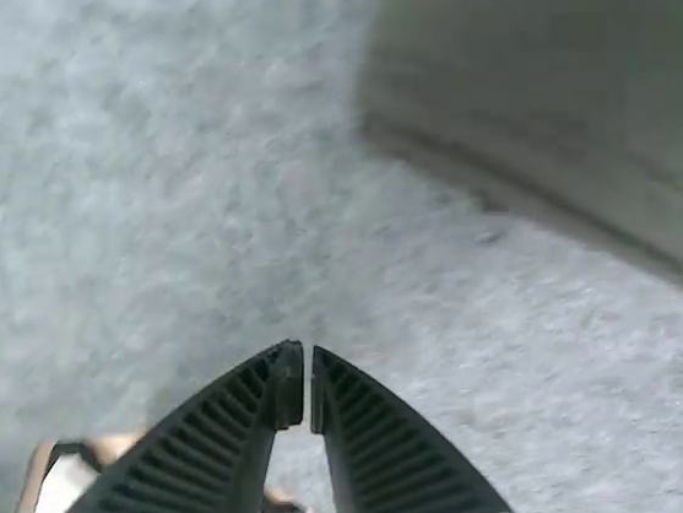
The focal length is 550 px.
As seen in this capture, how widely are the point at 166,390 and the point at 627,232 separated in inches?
8.21

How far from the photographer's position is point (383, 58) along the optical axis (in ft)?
0.660

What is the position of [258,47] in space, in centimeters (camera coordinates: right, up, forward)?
(-3.0, 7.4, 19.9)

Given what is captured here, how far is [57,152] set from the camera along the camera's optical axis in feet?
0.694

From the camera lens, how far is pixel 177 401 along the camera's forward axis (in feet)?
0.822

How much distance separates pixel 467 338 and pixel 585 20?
131mm

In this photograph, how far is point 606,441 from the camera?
261 millimetres

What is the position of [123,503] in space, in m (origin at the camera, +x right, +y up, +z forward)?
(-0.032, -0.036, 0.080)

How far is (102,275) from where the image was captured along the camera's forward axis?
22.9 centimetres

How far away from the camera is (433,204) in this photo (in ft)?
0.722

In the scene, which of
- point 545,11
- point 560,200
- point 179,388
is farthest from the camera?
point 179,388

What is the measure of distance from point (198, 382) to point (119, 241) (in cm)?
7.1

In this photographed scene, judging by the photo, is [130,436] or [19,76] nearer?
[19,76]

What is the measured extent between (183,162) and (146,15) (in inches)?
2.03

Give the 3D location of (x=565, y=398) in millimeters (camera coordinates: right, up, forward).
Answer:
(103, -65, 253)

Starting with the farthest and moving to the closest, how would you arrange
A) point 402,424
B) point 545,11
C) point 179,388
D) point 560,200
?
point 179,388
point 560,200
point 545,11
point 402,424

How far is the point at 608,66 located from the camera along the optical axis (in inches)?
7.98

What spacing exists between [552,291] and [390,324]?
0.070 meters

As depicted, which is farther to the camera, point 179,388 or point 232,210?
point 179,388

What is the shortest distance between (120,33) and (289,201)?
8.3 centimetres

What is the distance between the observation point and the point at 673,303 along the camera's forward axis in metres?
0.236

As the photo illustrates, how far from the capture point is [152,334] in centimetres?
23.9

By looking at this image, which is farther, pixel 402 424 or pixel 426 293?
pixel 426 293
